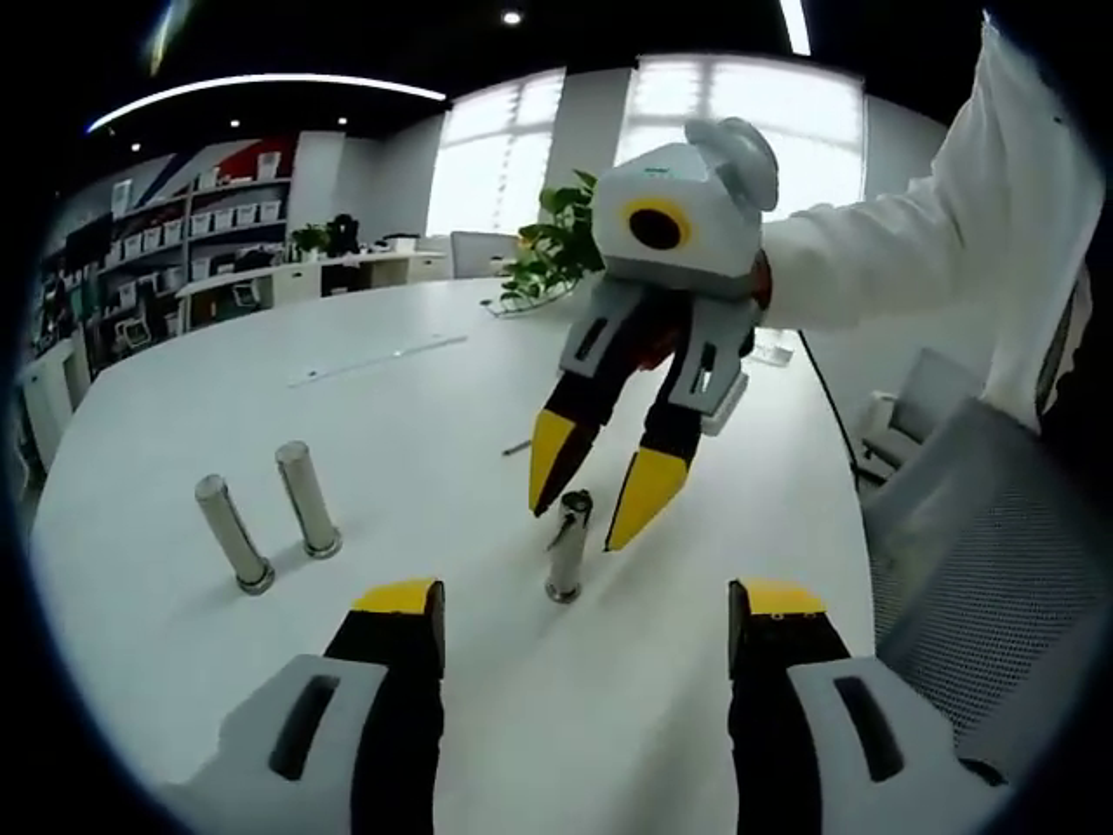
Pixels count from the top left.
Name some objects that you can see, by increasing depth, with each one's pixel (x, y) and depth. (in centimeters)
silver metal cylinder: [566, 550]; 15.8 cm
silver metal cylinder: [322, 538]; 16.0 cm
green potted plant: [557, 253]; 79.6 cm
gray mesh office chair: [473, 254]; 156.9 cm
green potted plant: [312, 240]; 229.7 cm

